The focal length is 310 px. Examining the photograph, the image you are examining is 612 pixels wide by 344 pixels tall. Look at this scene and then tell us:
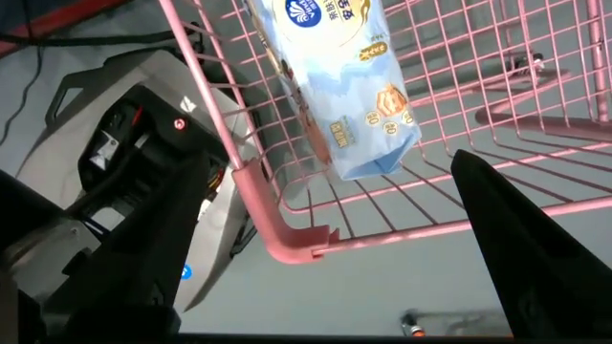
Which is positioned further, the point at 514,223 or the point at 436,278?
the point at 436,278

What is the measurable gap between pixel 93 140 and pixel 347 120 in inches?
30.87

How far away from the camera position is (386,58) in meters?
0.198

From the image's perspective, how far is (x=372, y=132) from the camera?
0.683 feet

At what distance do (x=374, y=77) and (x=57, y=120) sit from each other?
0.854 m

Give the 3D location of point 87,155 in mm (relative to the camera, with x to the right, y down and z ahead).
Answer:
(-536, -47, 792)

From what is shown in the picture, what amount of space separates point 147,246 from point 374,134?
16.0 centimetres

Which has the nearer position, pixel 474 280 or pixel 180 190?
pixel 180 190

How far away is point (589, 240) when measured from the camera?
0.912 metres

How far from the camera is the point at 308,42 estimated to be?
0.203 meters

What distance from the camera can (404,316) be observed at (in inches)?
43.03

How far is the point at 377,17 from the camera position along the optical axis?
20.1cm

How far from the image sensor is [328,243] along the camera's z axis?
0.223 meters

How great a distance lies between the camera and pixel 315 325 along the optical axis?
45.57 inches

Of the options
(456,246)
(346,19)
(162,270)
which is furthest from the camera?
(456,246)

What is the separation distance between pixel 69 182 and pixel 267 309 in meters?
0.753

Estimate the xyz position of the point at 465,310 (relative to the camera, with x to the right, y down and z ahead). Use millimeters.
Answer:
(566, 465, 1053)

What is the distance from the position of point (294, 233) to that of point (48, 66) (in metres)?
1.096

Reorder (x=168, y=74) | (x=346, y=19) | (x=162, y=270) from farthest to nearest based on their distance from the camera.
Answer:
(x=168, y=74) > (x=346, y=19) > (x=162, y=270)

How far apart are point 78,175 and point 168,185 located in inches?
33.97

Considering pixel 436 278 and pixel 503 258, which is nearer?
pixel 503 258

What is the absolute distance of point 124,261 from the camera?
79 millimetres

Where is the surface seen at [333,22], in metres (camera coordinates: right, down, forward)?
(0.022, -0.097, 0.199)
